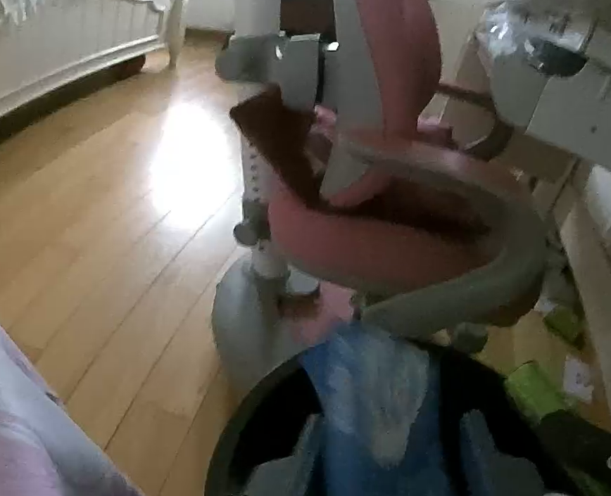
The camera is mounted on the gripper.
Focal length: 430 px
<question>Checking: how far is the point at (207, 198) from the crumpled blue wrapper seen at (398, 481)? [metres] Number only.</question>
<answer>1.327</answer>
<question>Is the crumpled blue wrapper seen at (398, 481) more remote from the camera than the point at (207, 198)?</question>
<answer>No.</answer>
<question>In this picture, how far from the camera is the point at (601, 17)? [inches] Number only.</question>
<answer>7.4</answer>
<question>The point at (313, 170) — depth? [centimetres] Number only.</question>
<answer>57.8</answer>
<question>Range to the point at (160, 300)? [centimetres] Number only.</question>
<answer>98.2</answer>
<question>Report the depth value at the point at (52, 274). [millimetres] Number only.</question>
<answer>985</answer>
